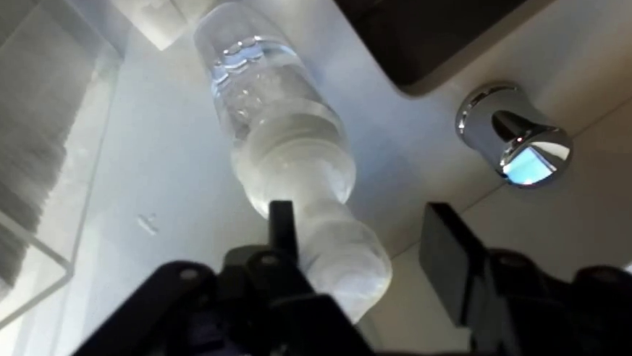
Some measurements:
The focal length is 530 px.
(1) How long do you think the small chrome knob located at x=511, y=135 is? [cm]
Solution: 7.0
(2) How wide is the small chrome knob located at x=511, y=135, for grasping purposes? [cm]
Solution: 3.9
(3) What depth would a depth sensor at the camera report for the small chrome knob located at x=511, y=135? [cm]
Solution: 29.2
